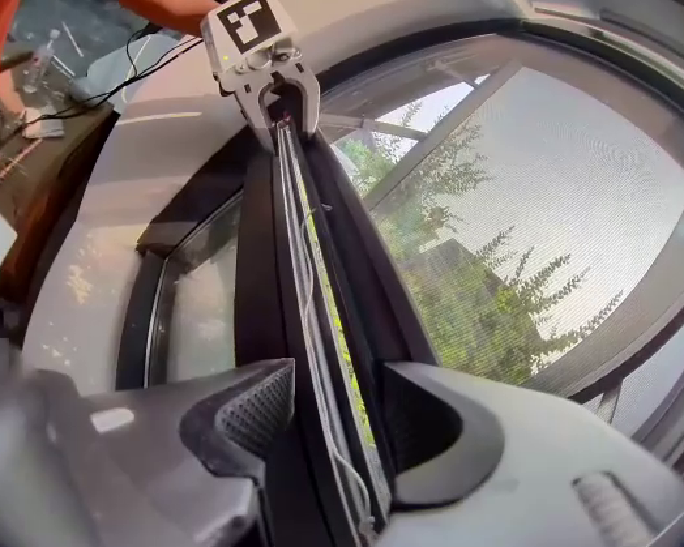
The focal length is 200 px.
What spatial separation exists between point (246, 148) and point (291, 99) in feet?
0.89

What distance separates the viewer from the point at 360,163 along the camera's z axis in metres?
0.53

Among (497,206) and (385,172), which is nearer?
(497,206)

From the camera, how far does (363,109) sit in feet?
1.27

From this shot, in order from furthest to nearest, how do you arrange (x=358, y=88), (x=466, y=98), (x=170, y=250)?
(x=170, y=250), (x=466, y=98), (x=358, y=88)

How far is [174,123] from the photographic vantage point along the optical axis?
0.939 feet

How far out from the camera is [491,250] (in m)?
0.37

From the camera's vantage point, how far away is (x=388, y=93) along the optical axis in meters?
0.36

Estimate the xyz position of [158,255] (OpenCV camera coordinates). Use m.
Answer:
(-0.693, -0.062, 0.580)

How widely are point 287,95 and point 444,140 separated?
1.535ft

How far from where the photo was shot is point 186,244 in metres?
0.58

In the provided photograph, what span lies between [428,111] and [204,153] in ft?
1.97

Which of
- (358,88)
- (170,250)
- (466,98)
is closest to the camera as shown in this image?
(358,88)

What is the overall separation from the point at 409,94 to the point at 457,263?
0.44m

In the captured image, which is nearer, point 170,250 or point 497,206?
point 497,206

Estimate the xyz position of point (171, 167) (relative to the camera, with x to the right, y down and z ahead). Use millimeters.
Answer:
(-436, -267, 368)

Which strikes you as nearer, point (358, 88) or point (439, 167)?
point (358, 88)

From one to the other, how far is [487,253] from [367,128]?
411 millimetres

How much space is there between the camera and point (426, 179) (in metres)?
0.49

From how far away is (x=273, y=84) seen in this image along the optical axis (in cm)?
17.2

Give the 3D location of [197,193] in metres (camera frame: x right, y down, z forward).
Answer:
(-0.409, -0.223, 0.457)

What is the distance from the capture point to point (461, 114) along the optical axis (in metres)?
0.40

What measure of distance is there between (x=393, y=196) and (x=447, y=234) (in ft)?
0.70
